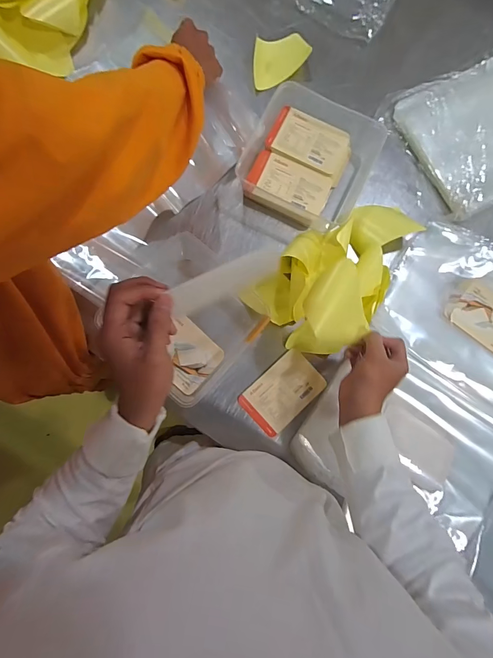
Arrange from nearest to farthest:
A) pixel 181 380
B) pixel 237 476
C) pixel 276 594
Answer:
pixel 276 594 < pixel 237 476 < pixel 181 380

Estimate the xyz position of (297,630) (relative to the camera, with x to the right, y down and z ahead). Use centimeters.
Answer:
(3.3, 19.9, 22.2)

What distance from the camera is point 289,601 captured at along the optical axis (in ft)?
0.784

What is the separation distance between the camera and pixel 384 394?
1.398ft

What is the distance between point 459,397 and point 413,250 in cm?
25.6

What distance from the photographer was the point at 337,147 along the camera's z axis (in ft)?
1.961

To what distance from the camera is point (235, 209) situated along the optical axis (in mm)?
592

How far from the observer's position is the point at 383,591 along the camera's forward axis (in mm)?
283

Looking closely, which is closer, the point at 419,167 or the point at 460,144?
the point at 460,144

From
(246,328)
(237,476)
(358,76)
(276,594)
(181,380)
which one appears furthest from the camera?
(358,76)

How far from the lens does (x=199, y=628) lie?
210 millimetres

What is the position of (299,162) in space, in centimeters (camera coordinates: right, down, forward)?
(9.2, -28.8, 58.3)

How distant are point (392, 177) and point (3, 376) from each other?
702 millimetres

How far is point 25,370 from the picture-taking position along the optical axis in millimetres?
463

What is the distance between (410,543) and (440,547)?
3.0 centimetres

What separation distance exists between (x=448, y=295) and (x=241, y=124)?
464 mm

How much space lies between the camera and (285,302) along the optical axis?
0.566 m

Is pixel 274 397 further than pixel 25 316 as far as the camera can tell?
Yes

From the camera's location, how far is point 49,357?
47.3 centimetres

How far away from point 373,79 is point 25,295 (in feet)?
2.277

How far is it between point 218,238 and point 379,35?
0.492m

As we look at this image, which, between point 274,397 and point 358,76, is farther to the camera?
point 358,76

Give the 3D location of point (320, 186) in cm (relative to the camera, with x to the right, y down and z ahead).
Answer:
(12.9, -24.7, 58.3)
